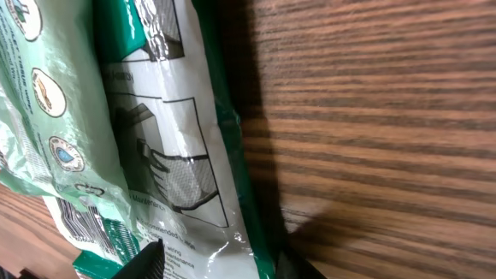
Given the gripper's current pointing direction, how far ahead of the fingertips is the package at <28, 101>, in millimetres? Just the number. 16
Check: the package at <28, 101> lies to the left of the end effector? Yes.
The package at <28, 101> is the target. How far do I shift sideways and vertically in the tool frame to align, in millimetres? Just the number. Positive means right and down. [-62, -49]
